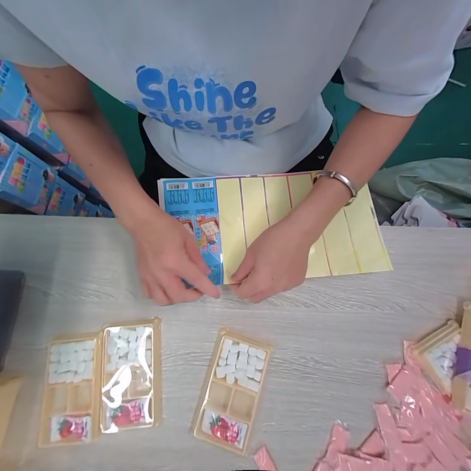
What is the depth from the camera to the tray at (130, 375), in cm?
30.9
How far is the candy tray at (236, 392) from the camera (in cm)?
30.3
